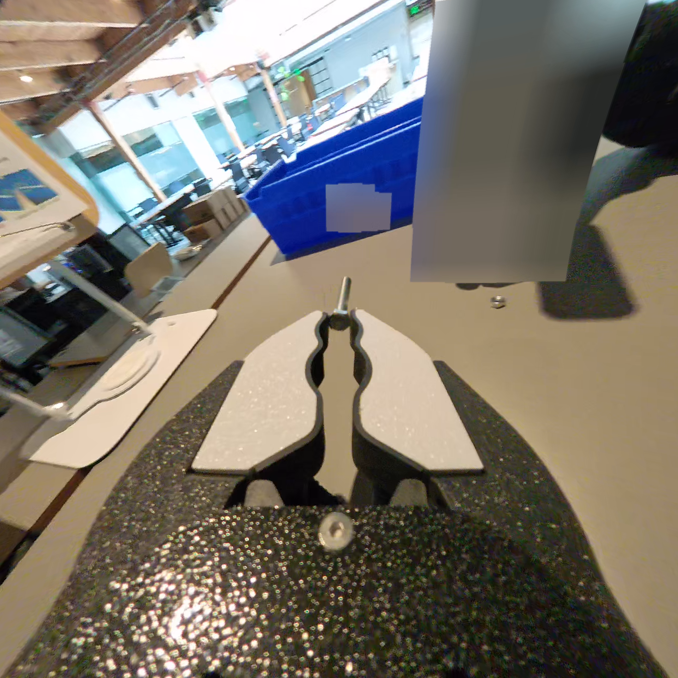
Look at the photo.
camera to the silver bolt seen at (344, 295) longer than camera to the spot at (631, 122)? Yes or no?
No.
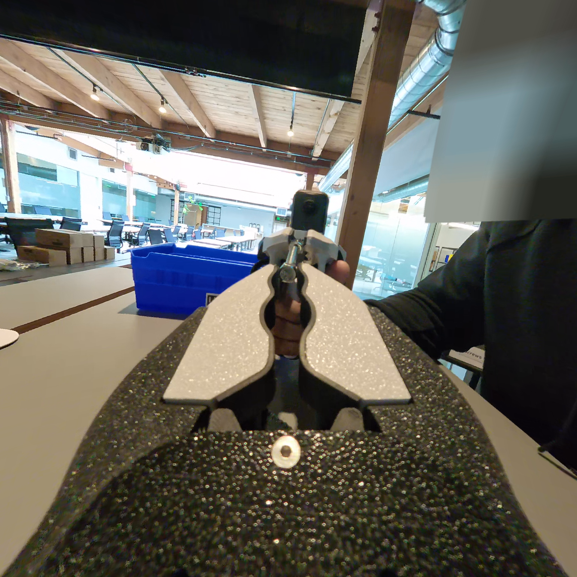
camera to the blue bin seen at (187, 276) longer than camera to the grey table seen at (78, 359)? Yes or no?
Yes.
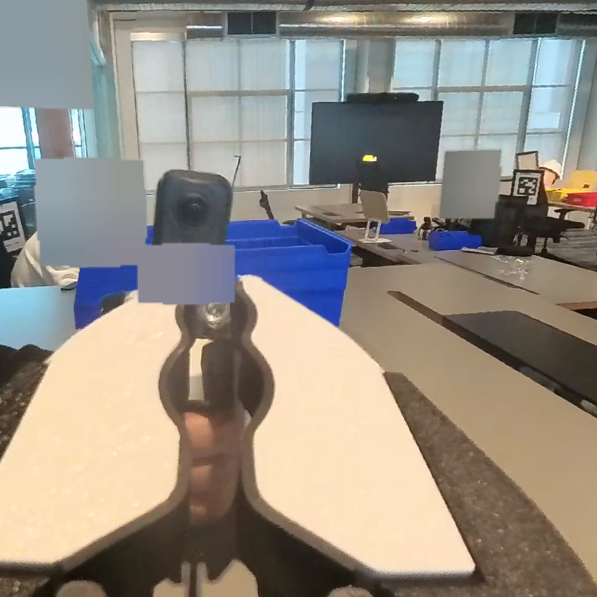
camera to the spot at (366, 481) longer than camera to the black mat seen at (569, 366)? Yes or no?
No.
